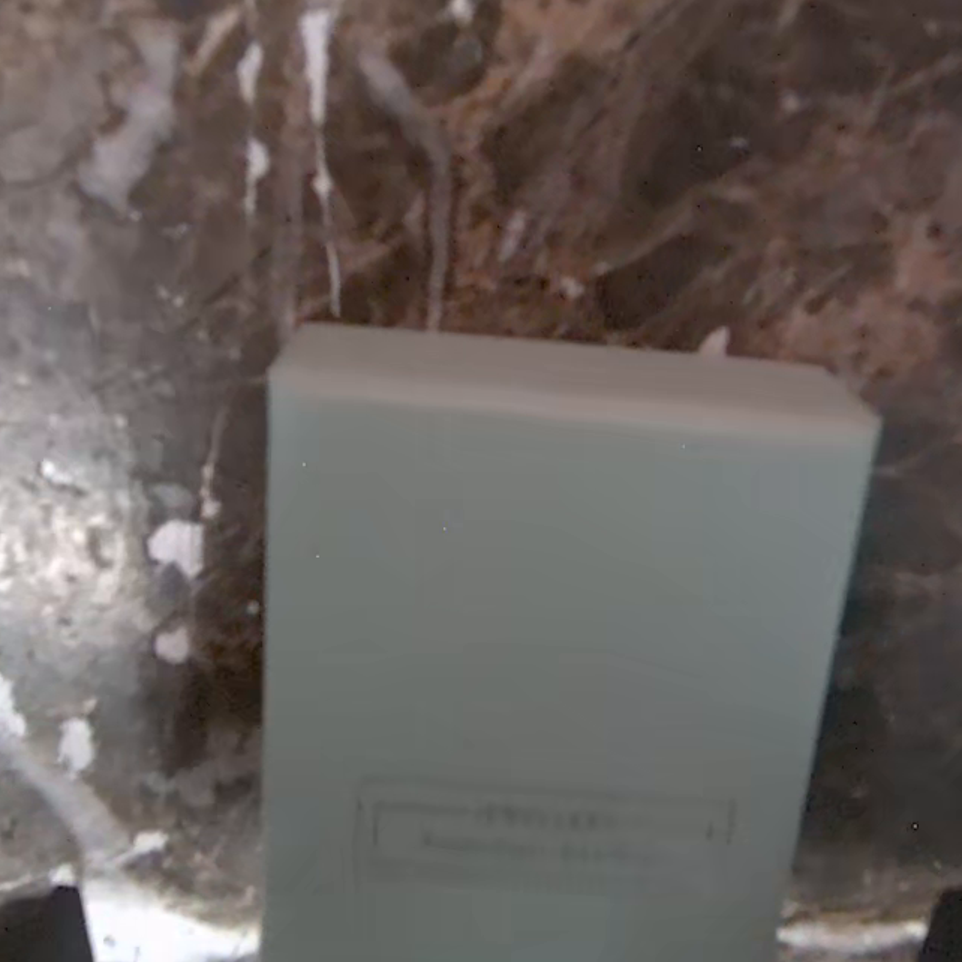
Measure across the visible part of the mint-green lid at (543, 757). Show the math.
Actual span ~ 5.0 cm
Endpoints: (263, 744), (810, 770)
Apparent span = sqrt((810 - 263)**2 + (770 - 744)**2) = 548 px
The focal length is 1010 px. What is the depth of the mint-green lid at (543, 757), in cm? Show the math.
Distance from the camera = focal length * actual span / apparent span = 1010 * 5.0 / 548 = 9.2 cm
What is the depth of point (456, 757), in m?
0.091
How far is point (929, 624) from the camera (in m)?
0.108
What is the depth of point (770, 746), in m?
0.092
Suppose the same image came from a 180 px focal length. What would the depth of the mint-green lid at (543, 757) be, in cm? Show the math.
Distance from the camera = focal length * actual span / apparent span = 180 * 5.0 / 548 = 1.6 cm
